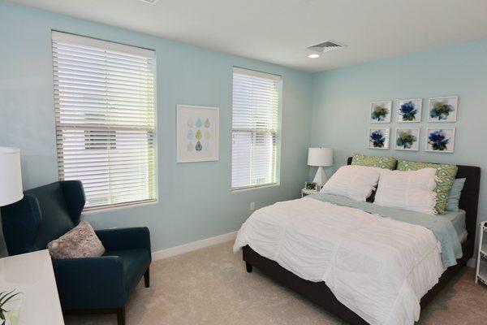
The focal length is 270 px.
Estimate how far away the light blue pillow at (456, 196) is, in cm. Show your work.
Opposite edges: (459, 178), (451, 211)
Physical size ≈ 37.0 cm
Size in the image = √((459 − 451)² + (211 − 178)²) = 34 px
Depth = focal length × physical size ÷ size in the image = 270 × 37.0 ÷ 34 = 293.8 cm
